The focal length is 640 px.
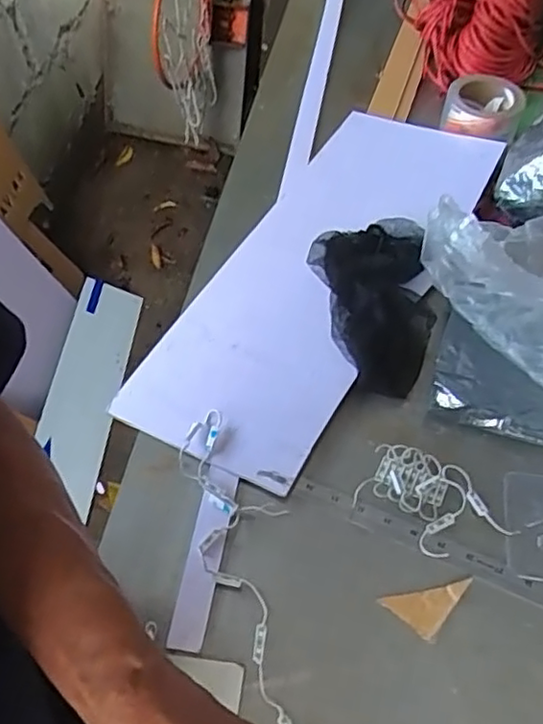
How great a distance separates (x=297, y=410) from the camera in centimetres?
61.4

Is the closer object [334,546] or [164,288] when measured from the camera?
[334,546]

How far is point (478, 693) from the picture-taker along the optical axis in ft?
1.574

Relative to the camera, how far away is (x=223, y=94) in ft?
6.710

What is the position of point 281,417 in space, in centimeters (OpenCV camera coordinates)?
(1.0, 5.3, 61.0)

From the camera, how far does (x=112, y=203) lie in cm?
193.2

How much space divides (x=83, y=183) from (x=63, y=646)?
1842mm

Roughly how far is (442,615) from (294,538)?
0.455 ft

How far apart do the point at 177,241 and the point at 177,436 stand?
1.332m

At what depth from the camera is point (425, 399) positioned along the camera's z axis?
632 millimetres

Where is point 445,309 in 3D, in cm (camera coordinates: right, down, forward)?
(19.0, -5.7, 69.5)

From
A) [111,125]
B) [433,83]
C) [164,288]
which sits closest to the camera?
[433,83]

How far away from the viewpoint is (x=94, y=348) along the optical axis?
1619 mm

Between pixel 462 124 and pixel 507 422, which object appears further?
pixel 462 124

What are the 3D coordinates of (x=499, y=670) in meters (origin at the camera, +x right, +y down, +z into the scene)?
(0.179, 0.243, 0.489)

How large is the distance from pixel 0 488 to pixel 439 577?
0.366 metres

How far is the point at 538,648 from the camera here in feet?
1.631

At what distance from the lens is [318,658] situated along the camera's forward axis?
0.505 m

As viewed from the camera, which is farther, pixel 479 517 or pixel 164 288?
pixel 164 288

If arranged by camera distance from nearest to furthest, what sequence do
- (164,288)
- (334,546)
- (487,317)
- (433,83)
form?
(334,546) → (487,317) → (433,83) → (164,288)

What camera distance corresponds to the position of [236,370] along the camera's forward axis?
646 mm

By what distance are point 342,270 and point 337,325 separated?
6.9cm

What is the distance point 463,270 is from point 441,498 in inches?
9.47
